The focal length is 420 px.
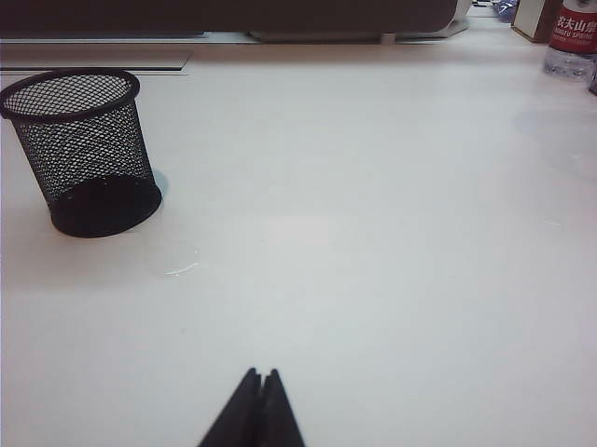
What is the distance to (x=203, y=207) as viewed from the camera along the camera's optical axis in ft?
1.128

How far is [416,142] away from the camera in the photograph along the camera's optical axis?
1.447 feet

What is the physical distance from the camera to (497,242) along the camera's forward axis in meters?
0.315

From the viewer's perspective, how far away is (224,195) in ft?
1.177

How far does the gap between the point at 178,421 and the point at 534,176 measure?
35.6 centimetres

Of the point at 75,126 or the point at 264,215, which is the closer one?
the point at 75,126

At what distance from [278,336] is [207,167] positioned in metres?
0.205

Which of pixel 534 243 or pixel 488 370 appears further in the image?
pixel 534 243

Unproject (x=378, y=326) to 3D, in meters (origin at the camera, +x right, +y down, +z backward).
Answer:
(0.044, 0.062, -0.252)

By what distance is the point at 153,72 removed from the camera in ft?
1.953

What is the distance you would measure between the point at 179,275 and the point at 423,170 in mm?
239

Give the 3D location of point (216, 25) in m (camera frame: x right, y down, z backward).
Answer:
(-0.143, -0.324, -0.702)

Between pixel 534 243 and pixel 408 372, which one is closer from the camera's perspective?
pixel 408 372

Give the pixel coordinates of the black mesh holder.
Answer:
[85, 154]

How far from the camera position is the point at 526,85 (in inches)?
22.73

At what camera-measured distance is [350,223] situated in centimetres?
32.9

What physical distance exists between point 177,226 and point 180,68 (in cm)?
37.1

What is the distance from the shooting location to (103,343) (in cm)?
24.0
